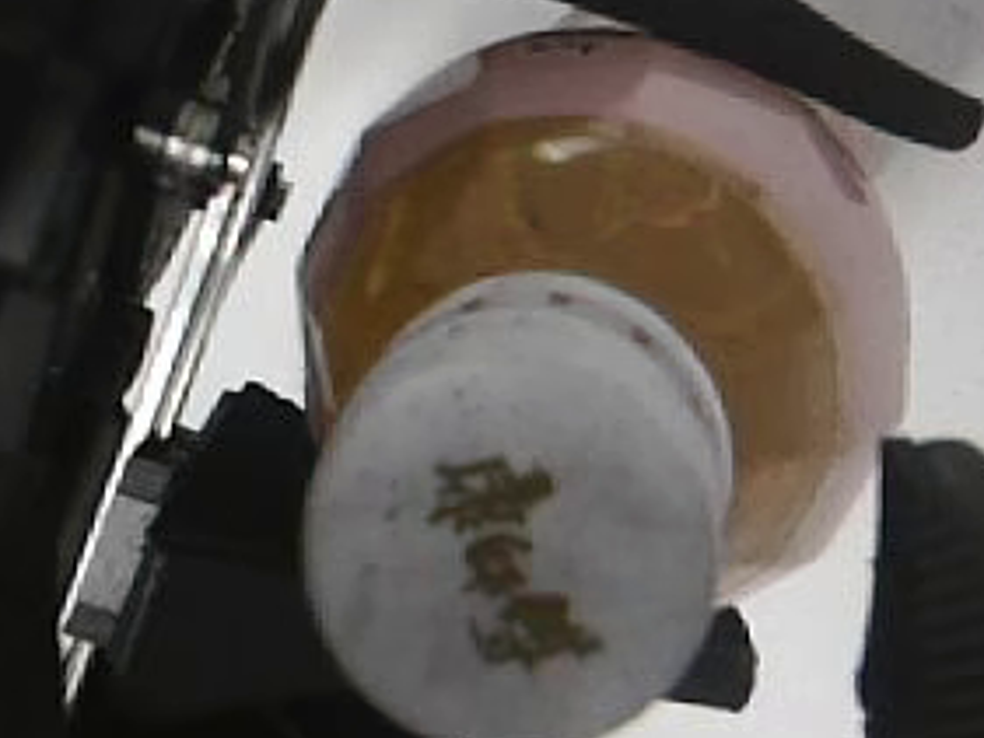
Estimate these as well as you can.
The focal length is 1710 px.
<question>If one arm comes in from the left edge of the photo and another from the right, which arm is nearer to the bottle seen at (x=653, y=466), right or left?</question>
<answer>Right</answer>
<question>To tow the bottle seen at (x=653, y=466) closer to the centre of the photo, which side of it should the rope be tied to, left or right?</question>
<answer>Left</answer>
